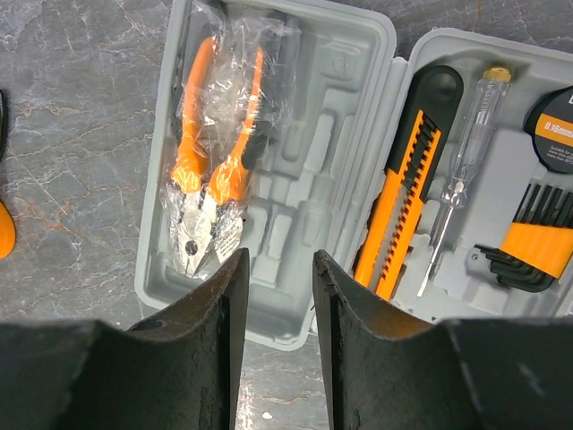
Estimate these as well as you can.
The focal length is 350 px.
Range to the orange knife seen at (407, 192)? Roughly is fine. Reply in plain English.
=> Maybe 20 centimetres.
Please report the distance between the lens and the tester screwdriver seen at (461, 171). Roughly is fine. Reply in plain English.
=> It's 19 centimetres away.
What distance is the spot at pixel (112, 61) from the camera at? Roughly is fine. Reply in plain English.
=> About 23 centimetres.
